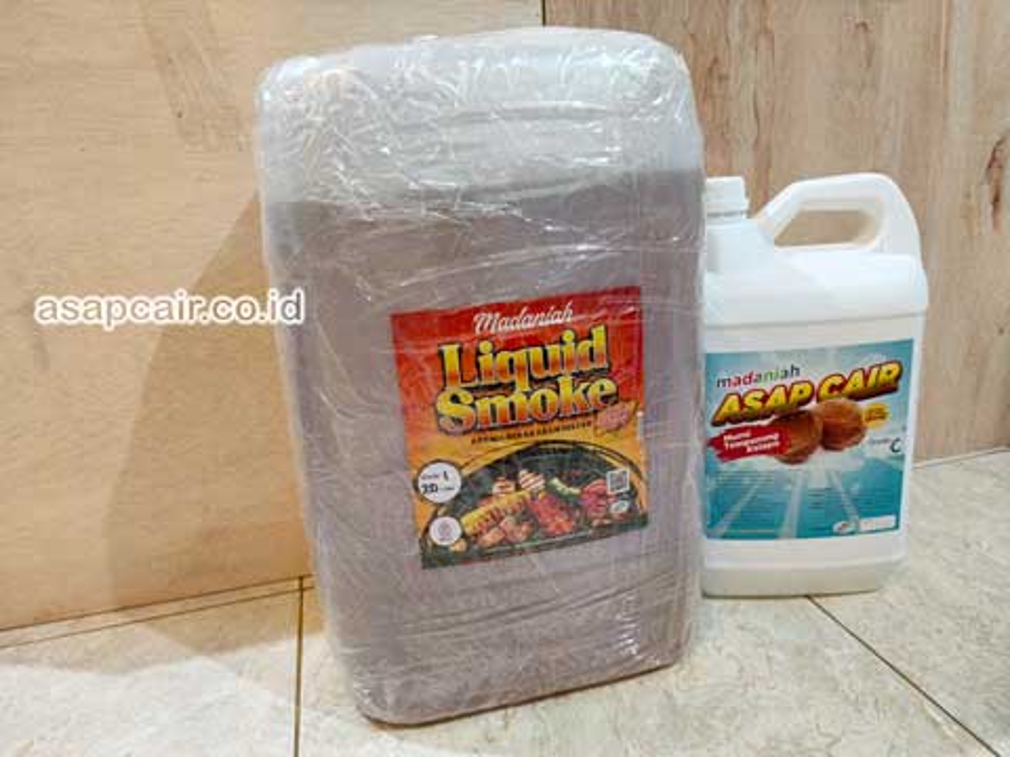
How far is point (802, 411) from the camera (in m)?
0.476
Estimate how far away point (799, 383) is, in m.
0.476
